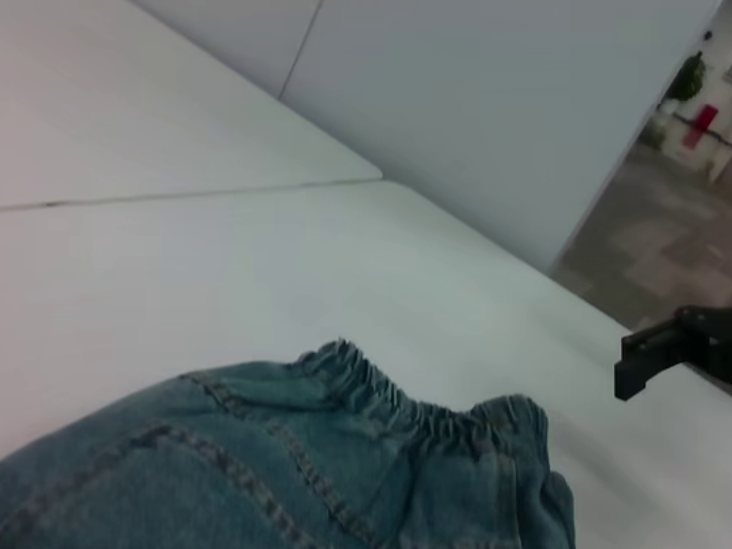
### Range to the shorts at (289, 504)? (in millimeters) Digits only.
352

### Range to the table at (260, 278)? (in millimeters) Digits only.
583

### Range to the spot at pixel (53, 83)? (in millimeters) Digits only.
731

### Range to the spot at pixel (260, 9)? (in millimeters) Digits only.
1004

